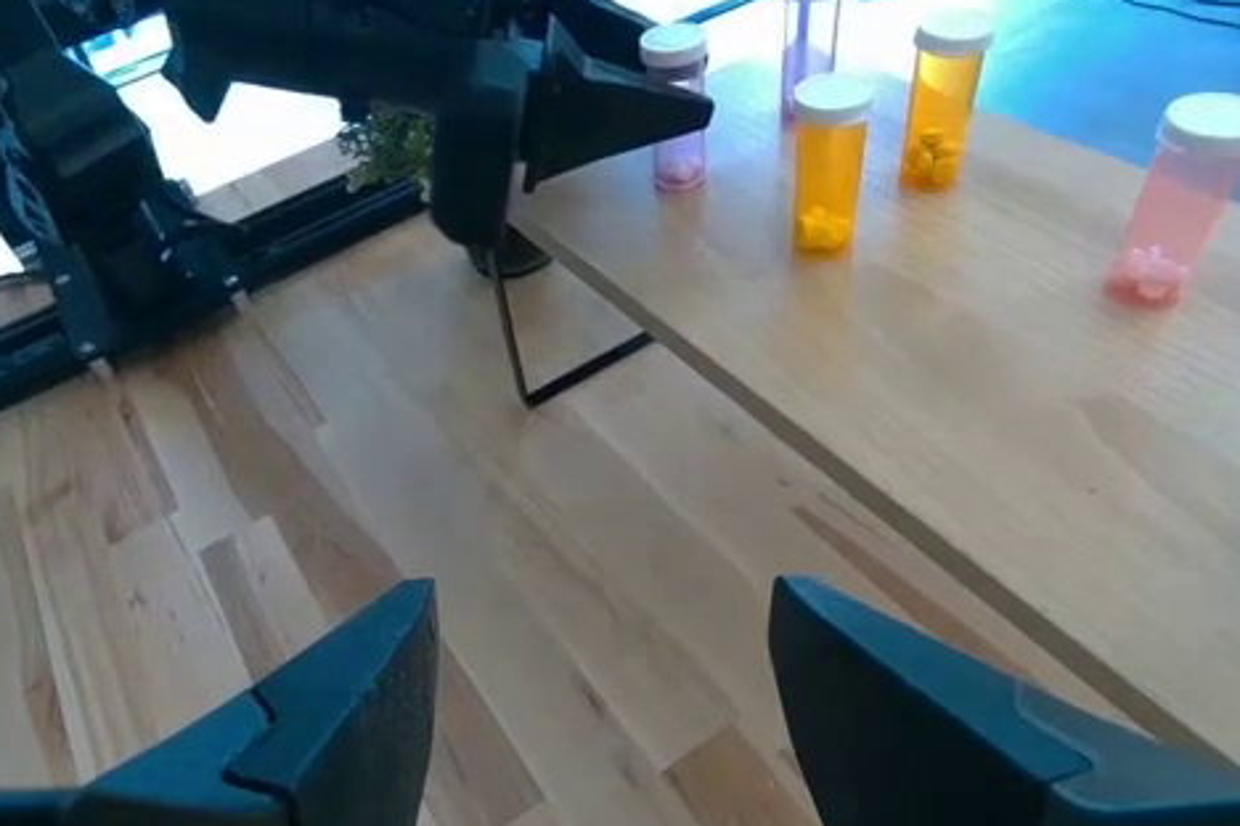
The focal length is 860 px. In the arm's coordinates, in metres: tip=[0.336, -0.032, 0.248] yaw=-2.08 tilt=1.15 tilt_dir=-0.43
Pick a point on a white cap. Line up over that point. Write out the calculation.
White cap: at (1217, 123)
Spot straight below the gripper: below the image
Gap right in the image ~ 0.178 m
Gap up in the image ~ 0.176 m
Image right, in the arm's axes = (cos(yaw), sin(yaw)) = (cos(-2.08), sin(-2.08)) = (-0.487, -0.873)
Image up, in the arm's axes = (-sin(yaw), cos(yaw)) = (0.873, -0.487)
Move = gap right * image right + gap up * image up = 0.178 * (-0.487, -0.873) + 0.176 * (0.873, -0.487) = (0.067, -0.241) m
Target = tip + move = (0.336, -0.032) + (0.067, -0.241) = (0.403, -0.273) m
Length of the move = sqrt(0.067**2 + (-0.241)**2) = 0.250 m
Lined up to begin with (within 0.02 m)? 0.250 >= 0.02, so no
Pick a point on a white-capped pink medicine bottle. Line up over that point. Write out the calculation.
White-capped pink medicine bottle: at (674, 43)
Spot straight below the gripper: below the image
Gap right in the image ~ 0.036 m
Gap up in the image ~ 0.292 m
Image right, in the arm's axes = (cos(yaw), sin(yaw)) = (cos(-2.08), sin(-2.08)) = (-0.487, -0.873)
Image up, in the arm's axes = (-sin(yaw), cos(yaw)) = (0.873, -0.487)
Move = gap right * image right + gap up * image up = 0.036 * (-0.487, -0.873) + 0.292 * (0.873, -0.487) = (0.237, -0.174) m
Target = tip + move = (0.336, -0.032) + (0.237, -0.174) = (0.573, -0.206) m
Length of the move = sqrt(0.237**2 + (-0.174)**2) = 0.294 m
Lined up to begin with (within 0.02 m)? 0.294 >= 0.02, so no
